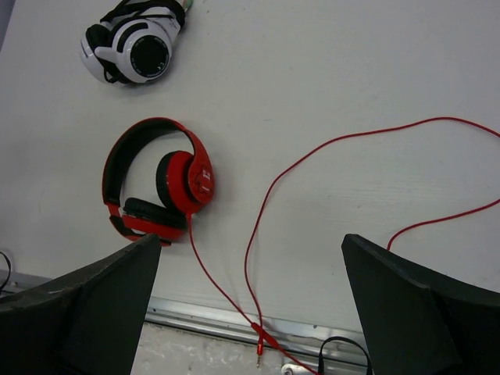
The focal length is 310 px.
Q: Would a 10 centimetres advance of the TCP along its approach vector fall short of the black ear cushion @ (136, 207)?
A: yep
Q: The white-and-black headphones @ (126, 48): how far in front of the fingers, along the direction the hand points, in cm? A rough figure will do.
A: 39
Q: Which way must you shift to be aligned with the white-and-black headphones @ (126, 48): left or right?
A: left
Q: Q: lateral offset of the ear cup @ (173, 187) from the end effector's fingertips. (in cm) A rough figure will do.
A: 10 left
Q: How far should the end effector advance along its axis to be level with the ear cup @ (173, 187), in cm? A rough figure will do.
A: 18
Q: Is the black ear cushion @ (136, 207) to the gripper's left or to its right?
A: left
